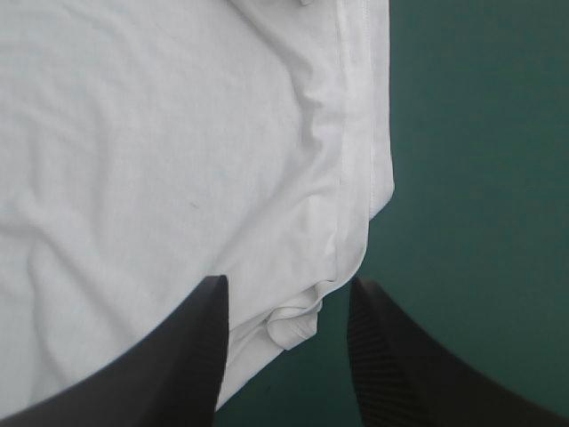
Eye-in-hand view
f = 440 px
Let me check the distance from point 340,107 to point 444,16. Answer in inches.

Close to 4.1 inches.

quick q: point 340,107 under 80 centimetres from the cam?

Yep.

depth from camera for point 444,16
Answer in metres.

Looks like 0.337 metres.

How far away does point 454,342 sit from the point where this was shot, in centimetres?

31.5 centimetres.

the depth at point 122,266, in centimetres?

The depth is 32.6 centimetres.

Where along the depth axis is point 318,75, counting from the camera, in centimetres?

It's 33.8 centimetres away.

